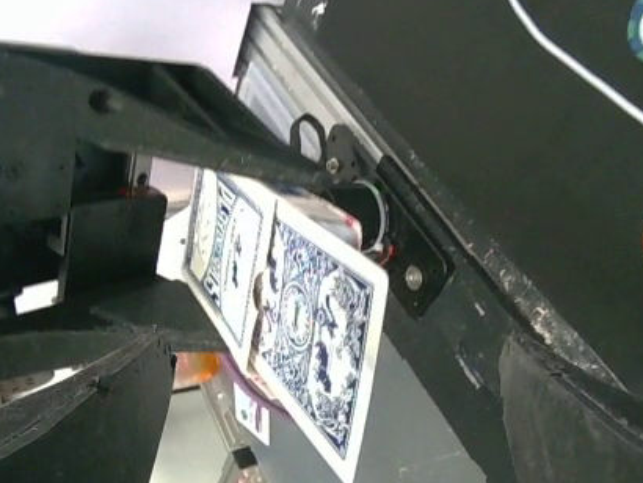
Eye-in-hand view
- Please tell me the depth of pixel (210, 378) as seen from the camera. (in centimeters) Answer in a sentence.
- The distance between the lens and pixel (210, 378) is 94.7 centimeters.
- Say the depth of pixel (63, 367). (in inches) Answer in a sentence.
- The z-distance from the camera to pixel (63, 367) is 9.1 inches.
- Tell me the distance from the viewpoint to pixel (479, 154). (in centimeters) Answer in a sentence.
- In this image, the depth of pixel (479, 154) is roughly 45.5 centimeters.
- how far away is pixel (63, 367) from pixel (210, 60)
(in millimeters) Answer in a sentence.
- Pixel (210, 60) and pixel (63, 367) are 580 millimeters apart.
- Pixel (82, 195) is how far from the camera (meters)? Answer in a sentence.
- From the lens, pixel (82, 195) is about 0.237 meters away.
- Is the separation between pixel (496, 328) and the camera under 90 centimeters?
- Yes
